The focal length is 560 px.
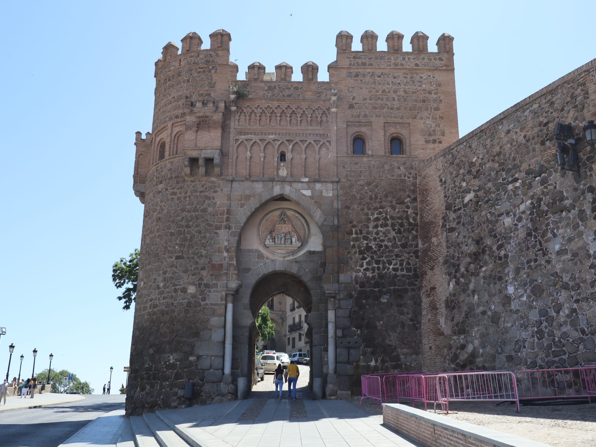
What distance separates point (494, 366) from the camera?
486 inches

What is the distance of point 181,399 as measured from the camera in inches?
565

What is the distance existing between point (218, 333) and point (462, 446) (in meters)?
9.84

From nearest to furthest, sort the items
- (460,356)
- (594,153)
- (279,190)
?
(594,153) → (460,356) → (279,190)

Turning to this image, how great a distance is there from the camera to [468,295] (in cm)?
1357

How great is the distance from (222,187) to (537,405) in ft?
32.5

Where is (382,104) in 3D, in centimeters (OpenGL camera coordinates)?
(258, 362, -1719)

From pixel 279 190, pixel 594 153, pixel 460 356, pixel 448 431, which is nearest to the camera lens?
pixel 448 431

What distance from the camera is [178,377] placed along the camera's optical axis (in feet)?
47.8

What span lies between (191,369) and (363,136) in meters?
8.39

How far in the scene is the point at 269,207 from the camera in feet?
53.7

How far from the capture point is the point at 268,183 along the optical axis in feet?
53.3

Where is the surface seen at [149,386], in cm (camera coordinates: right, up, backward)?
(-392, -430, -1479)

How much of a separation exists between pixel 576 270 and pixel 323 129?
8.43 meters

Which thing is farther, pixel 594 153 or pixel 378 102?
pixel 378 102

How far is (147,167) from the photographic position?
1822 cm

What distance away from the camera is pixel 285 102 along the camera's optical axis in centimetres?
1696

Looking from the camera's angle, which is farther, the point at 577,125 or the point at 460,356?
the point at 460,356

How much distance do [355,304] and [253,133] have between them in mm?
5852

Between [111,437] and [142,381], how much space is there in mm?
4910

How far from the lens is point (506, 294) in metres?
12.3

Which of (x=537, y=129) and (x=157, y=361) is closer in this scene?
(x=537, y=129)

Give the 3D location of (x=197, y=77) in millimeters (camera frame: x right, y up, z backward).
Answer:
(-3115, 4526, -17318)
